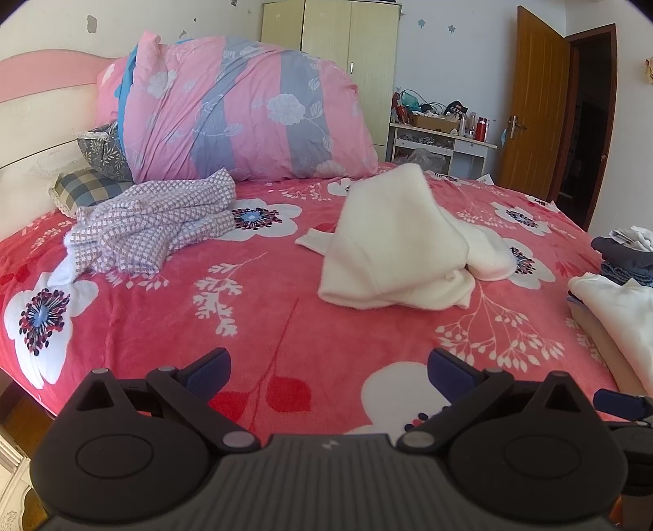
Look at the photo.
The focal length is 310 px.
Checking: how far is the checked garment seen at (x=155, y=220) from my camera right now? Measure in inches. About 19.1 inches.
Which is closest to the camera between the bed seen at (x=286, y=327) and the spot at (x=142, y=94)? The bed seen at (x=286, y=327) is closer to the camera.
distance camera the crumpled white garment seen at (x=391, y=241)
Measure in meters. Maybe 0.392 meters.
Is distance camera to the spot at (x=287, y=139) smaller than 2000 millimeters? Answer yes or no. yes
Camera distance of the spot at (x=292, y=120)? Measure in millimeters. I'd estimate 833 millimeters.
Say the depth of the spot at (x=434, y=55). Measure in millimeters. Its depth is about 1948 millimeters.
